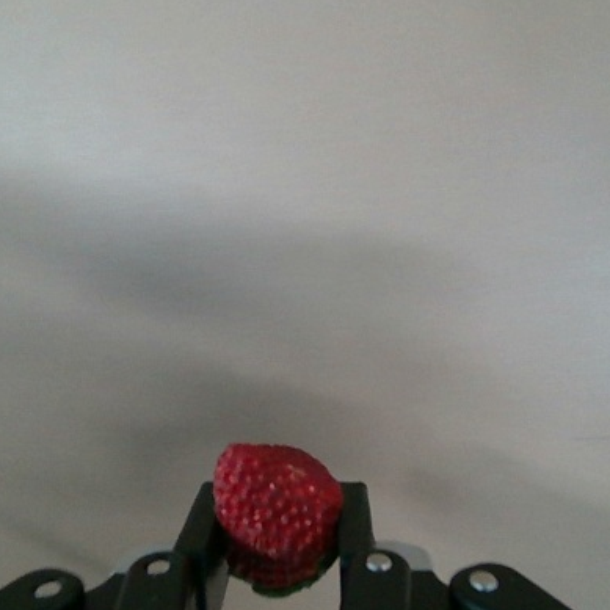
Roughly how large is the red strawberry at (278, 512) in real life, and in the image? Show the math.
Physical size ≈ 3.2 cm
Edges: (278, 446), (278, 591)
Size in pixels = 591 - 446 = 145 px
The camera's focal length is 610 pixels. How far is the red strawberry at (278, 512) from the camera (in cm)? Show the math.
Distance = focal length × physical size / size in pixels = 610 × 3.2 / 145 = 13.5 cm
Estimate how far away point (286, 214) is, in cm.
24.6
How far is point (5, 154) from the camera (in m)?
0.276
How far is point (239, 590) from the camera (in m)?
0.250
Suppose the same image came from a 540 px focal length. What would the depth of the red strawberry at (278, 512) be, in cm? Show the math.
Distance = focal length × physical size / size in pixels = 540 × 3.2 / 145 = 11.9 cm
